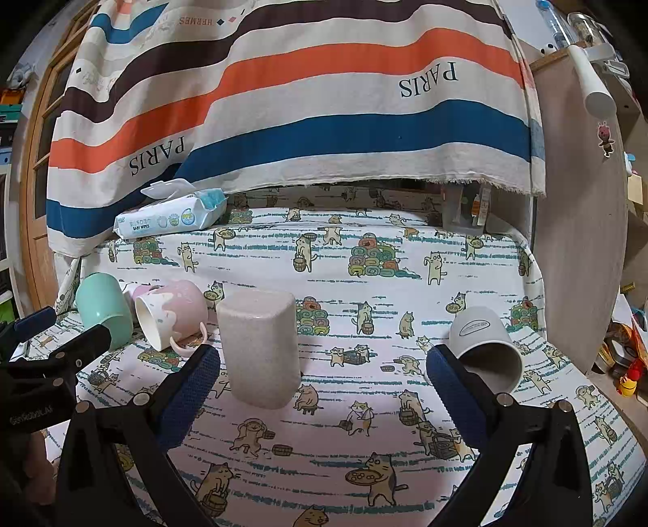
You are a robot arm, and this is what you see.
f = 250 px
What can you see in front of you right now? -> I see several cups and a pack of wipes on a cat-patterned cloth, with a striped fabric draped behind them and my black gripper fingers in the foreground.
Find the depth of the point at (x=259, y=345). -> 19.6 centimetres
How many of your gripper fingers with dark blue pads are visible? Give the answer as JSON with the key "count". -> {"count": 2}
Which has more distance from the camera: point (x=439, y=172) or point (x=306, y=444)? -> point (x=439, y=172)
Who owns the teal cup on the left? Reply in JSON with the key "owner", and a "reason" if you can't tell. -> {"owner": null, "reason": "I can't tell who owns the cup from a photo."}
